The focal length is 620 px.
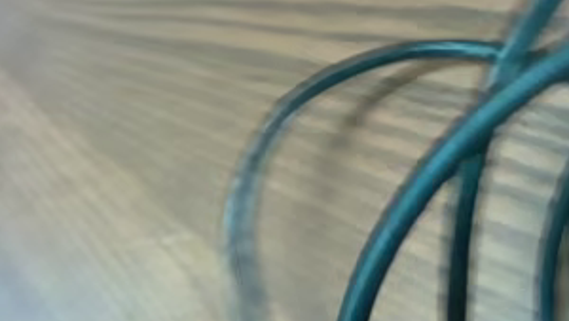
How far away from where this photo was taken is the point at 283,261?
0.187m

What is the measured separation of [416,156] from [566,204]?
0.146ft

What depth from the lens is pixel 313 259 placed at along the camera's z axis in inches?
7.04

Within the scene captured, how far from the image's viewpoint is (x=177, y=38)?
251 mm

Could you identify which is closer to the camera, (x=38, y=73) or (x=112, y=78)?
(x=112, y=78)

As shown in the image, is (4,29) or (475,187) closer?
(475,187)

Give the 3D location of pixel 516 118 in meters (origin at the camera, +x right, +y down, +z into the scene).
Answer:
(0.056, -0.010, 0.144)

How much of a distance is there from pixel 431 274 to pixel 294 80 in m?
0.080

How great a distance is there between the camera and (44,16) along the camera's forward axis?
34.1 centimetres

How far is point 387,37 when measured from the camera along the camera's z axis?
177mm

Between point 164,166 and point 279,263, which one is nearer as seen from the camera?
point 279,263

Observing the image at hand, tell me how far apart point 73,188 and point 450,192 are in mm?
188

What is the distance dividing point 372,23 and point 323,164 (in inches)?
1.73

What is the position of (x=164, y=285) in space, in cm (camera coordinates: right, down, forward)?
(-4.3, 4.5, 22.5)

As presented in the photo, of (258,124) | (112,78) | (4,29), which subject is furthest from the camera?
(4,29)

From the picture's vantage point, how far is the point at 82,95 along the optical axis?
294 mm

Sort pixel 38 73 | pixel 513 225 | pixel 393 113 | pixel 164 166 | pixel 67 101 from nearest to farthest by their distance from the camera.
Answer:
pixel 513 225
pixel 393 113
pixel 164 166
pixel 67 101
pixel 38 73

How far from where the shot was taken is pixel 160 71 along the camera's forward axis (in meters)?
0.254

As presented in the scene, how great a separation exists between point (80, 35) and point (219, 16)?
0.102m

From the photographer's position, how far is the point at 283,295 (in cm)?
18.4

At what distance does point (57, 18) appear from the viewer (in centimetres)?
32.8

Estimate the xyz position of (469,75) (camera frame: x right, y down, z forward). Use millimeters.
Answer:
(48, -22, 156)

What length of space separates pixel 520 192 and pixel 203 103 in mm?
127
